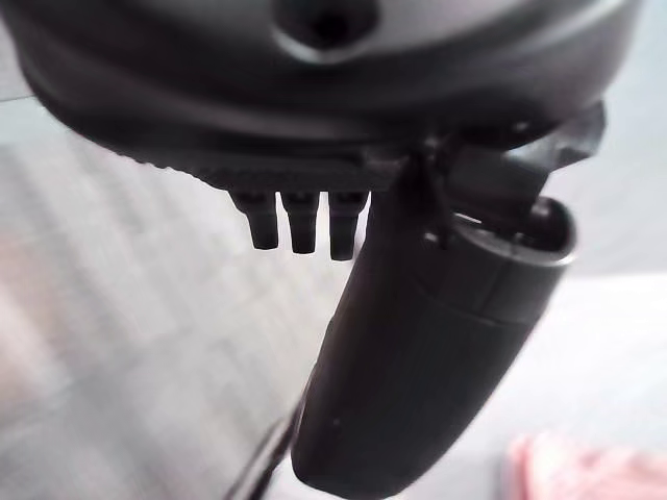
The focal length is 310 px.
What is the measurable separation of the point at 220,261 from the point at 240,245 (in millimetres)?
85

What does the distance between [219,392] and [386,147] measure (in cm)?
88.4

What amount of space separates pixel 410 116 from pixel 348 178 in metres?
0.018

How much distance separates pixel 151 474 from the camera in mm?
653

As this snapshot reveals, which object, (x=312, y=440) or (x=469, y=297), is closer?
(x=469, y=297)

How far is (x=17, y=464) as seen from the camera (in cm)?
47.0

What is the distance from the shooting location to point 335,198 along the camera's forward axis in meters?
0.116

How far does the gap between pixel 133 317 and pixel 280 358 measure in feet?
1.584

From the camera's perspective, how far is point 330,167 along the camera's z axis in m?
0.060

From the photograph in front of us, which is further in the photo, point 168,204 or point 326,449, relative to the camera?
point 168,204

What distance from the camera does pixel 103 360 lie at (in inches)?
23.10

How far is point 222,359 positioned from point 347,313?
836 mm

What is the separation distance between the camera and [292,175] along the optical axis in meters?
0.064

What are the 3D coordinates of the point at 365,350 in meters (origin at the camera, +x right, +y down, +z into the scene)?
(0.007, 0.019, 0.067)

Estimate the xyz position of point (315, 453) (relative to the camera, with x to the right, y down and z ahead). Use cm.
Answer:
(-0.5, 5.1, 8.3)

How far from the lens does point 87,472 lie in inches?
21.76

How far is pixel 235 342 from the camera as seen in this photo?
0.855m

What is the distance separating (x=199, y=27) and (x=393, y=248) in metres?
0.047

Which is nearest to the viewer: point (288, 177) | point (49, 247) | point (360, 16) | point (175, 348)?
point (360, 16)

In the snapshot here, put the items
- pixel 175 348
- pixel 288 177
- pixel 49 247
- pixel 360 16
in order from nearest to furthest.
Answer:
pixel 360 16 < pixel 288 177 < pixel 49 247 < pixel 175 348

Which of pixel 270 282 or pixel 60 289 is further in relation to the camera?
pixel 270 282

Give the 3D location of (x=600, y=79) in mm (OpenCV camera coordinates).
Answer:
(40, -28, 47)

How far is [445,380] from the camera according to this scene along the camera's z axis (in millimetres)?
63
